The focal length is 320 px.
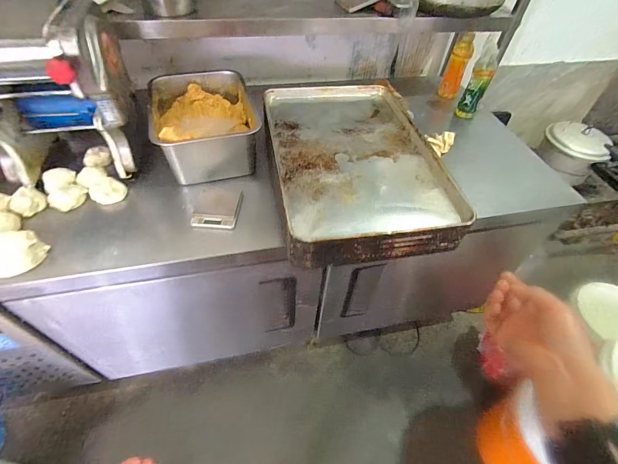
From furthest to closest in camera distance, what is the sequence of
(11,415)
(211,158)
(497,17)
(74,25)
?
(11,415)
(497,17)
(211,158)
(74,25)

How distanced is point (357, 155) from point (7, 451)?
1536 mm

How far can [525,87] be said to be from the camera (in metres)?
1.572

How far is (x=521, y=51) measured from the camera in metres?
1.403

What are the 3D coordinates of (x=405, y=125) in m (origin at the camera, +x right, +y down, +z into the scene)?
(0.279, -0.307, 0.933)

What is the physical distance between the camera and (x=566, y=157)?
1.483 metres

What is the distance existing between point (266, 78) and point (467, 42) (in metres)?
0.735

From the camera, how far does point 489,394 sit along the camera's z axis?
130.7 cm

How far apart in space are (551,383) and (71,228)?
96.2cm

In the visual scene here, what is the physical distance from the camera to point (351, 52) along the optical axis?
49.53 inches

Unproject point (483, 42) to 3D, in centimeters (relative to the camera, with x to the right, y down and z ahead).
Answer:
(72.0, -78.6, 133.5)

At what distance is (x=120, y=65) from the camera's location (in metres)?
0.775

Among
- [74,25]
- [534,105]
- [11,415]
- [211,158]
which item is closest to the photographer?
[74,25]

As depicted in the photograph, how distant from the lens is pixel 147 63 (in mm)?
1146

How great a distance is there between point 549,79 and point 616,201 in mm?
675

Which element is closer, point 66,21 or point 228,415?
point 66,21

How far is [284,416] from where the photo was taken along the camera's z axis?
130.2 centimetres

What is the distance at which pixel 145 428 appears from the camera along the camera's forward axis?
1.153 metres

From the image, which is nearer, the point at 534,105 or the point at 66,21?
the point at 66,21

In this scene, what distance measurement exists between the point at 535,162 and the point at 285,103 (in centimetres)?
78.6

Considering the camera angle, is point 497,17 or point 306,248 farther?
point 497,17

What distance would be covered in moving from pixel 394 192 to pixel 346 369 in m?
0.938

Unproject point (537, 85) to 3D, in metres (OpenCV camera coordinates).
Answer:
(1.115, -0.715, 1.577)
